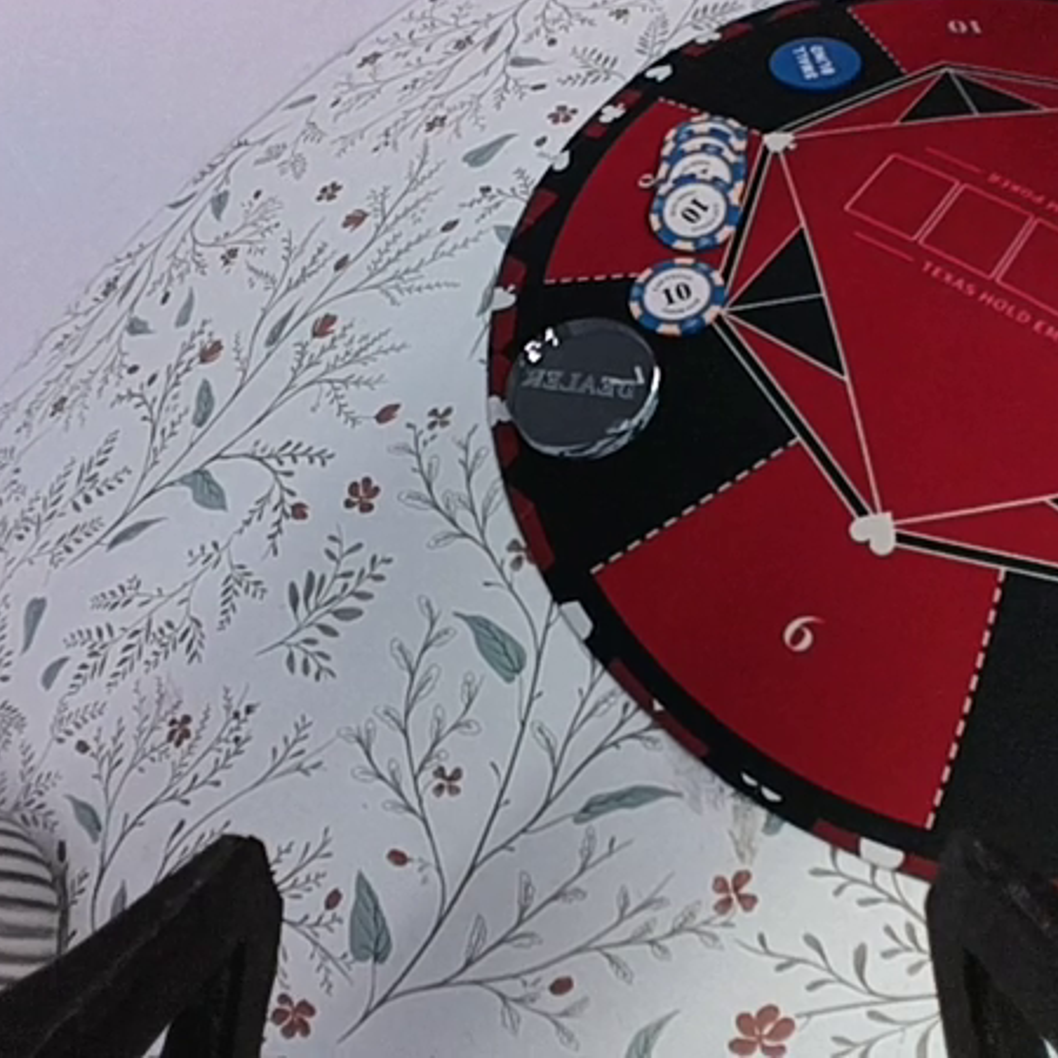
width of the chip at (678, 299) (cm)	3.9
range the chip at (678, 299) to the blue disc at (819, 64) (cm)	17.6
